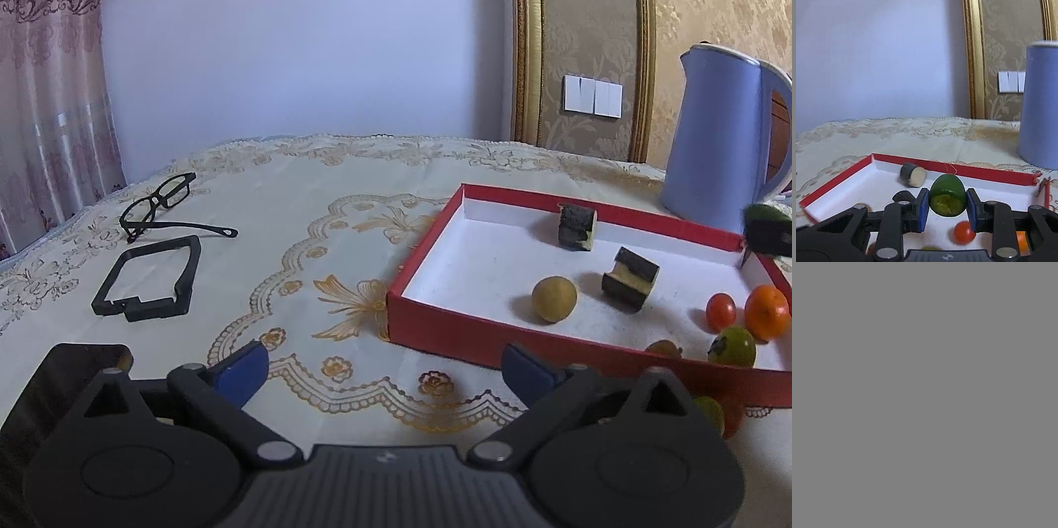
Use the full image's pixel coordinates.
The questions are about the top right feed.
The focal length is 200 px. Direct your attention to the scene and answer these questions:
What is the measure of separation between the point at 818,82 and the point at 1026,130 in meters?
1.148

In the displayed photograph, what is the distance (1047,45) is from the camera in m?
0.280

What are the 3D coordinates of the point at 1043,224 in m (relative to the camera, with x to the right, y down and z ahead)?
(0.045, 0.036, 0.065)

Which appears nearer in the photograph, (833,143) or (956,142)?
(956,142)

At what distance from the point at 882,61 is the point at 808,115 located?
2.029ft

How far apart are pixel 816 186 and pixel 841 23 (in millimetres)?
960

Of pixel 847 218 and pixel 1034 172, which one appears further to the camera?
pixel 1034 172

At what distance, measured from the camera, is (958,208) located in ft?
0.386

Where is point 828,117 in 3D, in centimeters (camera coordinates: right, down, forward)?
(-60.5, -9.1, 114.0)

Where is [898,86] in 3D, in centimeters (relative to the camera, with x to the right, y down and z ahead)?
(-14.5, -22.8, 101.6)

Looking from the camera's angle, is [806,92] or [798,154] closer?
[798,154]

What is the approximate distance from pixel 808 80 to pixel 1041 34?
1.292 metres

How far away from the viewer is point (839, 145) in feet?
1.873

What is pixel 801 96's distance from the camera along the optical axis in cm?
113.1

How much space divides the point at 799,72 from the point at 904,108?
75.9cm

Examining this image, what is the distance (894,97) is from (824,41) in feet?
1.853

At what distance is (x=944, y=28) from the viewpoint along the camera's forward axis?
89.1 cm

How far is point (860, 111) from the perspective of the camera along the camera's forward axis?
1.094 m

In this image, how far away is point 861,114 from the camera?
1099mm

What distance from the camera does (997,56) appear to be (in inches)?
31.78

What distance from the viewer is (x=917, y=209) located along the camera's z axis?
0.323 ft

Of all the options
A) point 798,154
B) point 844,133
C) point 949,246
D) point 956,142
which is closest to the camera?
point 949,246

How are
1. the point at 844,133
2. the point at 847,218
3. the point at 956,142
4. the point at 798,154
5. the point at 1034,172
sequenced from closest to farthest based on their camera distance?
the point at 847,218 < the point at 1034,172 < the point at 956,142 < the point at 798,154 < the point at 844,133
